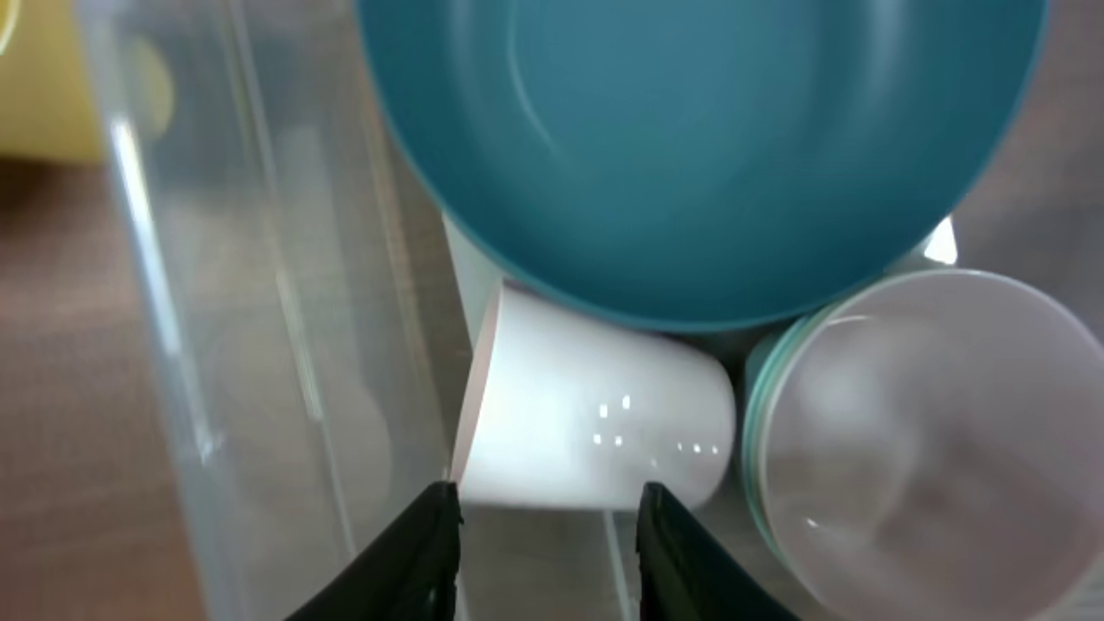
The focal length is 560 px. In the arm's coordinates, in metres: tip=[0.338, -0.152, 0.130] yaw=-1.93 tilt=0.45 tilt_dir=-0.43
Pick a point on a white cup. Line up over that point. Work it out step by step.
White cup: pixel (599, 413)
Where the gripper would land: (542, 429)
Gap right in the image ≈ 0.017 m
Gap up in the image ≈ 0.004 m
Image right, in the arm's axes = (cos(yaw), sin(yaw)) = (cos(-1.93), sin(-1.93)) = (-0.352, -0.936)
Image up, in the arm's axes = (-sin(yaw), cos(yaw)) = (0.936, -0.352)
Move = gap right * image right + gap up * image up = 0.017 * (-0.352, -0.936) + 0.004 * (0.936, -0.352) = (-0.002, -0.017) m
Target = tip + move = (0.338, -0.152) + (-0.002, -0.017) = (0.336, -0.169) m
Distance to move = sqrt((-0.002)^2 + (-0.017)^2) = 0.017 m
Lined up to begin with (within 0.02 m)? 0.017 < 0.02, so yes
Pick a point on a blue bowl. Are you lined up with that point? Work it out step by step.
Blue bowl: pixel (696, 156)
Where the gripper would land: (542, 429)
Gap right in the image ≈ 0.060 m
Gap up in the image ≈ 0.094 m
Image right, in the arm's axes = (cos(yaw), sin(yaw)) = (cos(-1.93), sin(-1.93)) = (-0.352, -0.936)
Image up, in the arm's axes = (-sin(yaw), cos(yaw)) = (0.936, -0.352)
Move = gap right * image right + gap up * image up = 0.060 * (-0.352, -0.936) + 0.094 * (0.936, -0.352) = (0.067, -0.089) m
Target = tip + move = (0.338, -0.152) + (0.067, -0.089) = (0.405, -0.241) m
Distance to move = sqrt(0.067^2 + (-0.089)^2) = 0.111 m
Lined up (within 0.02 m)? 0.111 >= 0.02, so no
